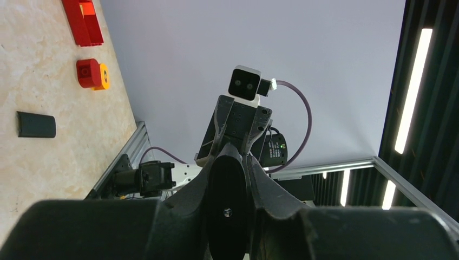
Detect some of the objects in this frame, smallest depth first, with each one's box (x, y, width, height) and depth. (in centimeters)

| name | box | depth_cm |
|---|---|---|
| red and yellow toy | [62, 0, 41, 47] | 49.6 |
| red and yellow toy | [76, 58, 34, 32] | 50.8 |

